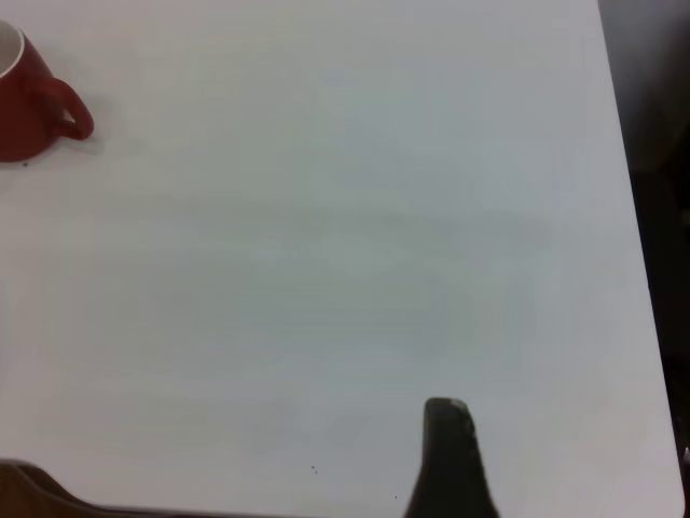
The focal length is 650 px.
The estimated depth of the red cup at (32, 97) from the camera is 20 inches.
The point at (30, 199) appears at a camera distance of 22 inches.
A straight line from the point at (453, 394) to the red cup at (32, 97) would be 16 inches long.
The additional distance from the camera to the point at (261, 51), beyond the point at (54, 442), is 7 inches.
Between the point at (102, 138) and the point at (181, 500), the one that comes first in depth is the point at (181, 500).
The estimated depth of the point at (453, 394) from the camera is 19 inches.
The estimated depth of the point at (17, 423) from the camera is 18 inches.
